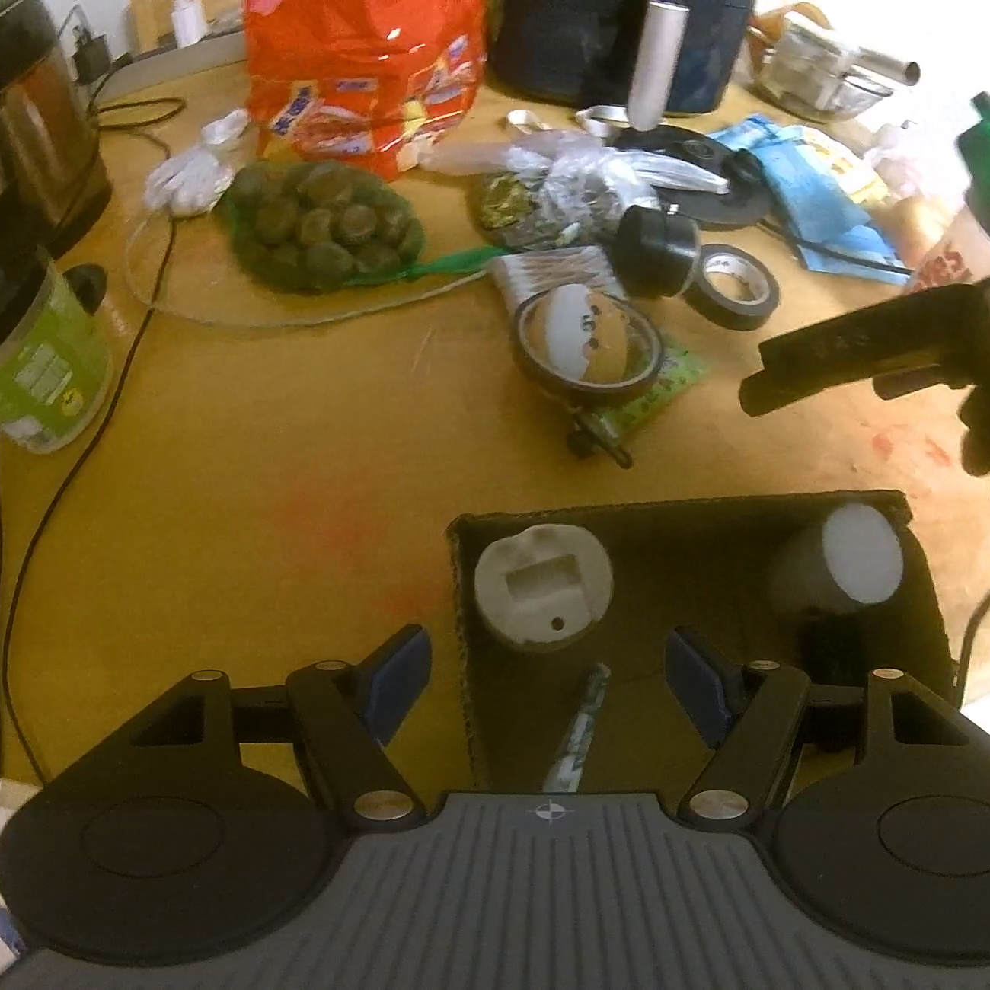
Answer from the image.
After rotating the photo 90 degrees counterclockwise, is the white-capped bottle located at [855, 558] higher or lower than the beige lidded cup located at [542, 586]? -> higher
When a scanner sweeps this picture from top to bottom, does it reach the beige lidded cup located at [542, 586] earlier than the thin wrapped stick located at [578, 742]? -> yes
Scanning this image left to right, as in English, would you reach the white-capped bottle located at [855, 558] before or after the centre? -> after
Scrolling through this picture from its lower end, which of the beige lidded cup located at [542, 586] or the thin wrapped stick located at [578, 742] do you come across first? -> the thin wrapped stick
